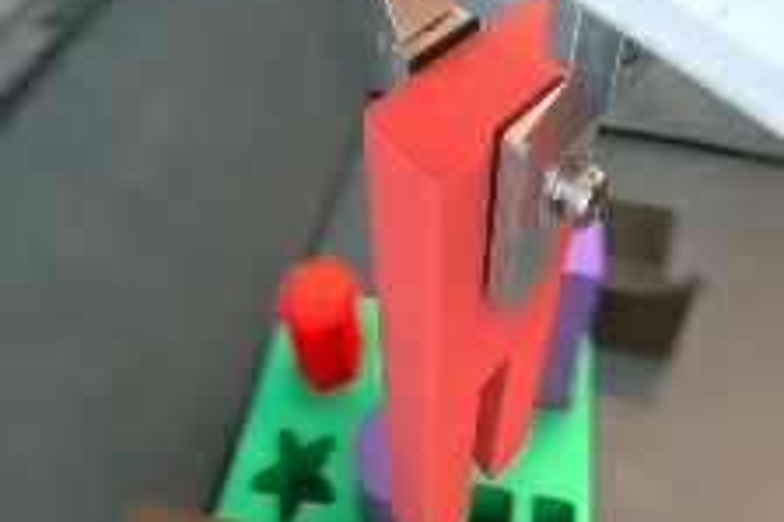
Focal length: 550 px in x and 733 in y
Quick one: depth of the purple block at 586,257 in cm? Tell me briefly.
30.2 cm or so.
